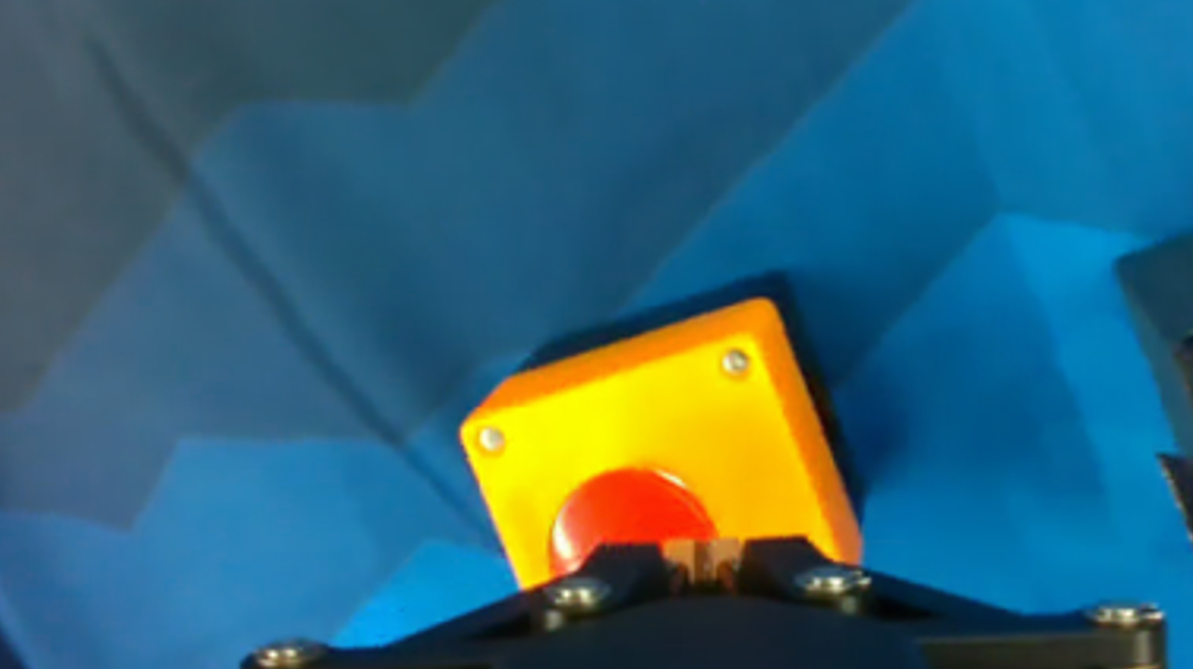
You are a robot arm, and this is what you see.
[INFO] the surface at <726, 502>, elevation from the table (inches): 2.6
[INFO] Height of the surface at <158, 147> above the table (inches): 0.0
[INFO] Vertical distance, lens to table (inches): 15.0
